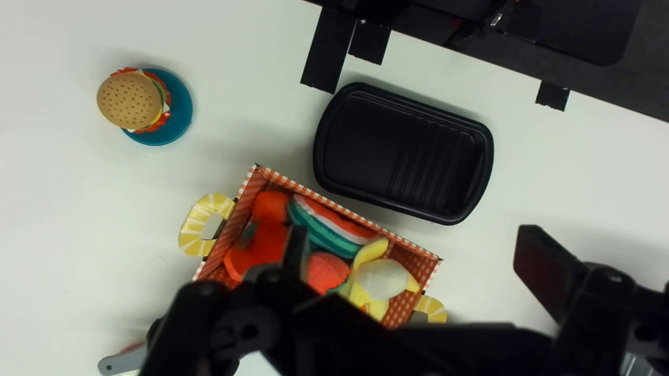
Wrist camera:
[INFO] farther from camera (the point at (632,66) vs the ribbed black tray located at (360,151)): the point at (632,66)
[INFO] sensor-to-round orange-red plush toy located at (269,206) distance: 49 cm
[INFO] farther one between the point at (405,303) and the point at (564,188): the point at (564,188)
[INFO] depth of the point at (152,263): 54 cm
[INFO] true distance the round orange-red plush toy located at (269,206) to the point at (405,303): 22 cm
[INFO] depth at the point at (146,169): 52 cm
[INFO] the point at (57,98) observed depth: 50 cm
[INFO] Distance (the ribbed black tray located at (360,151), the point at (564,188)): 33 cm
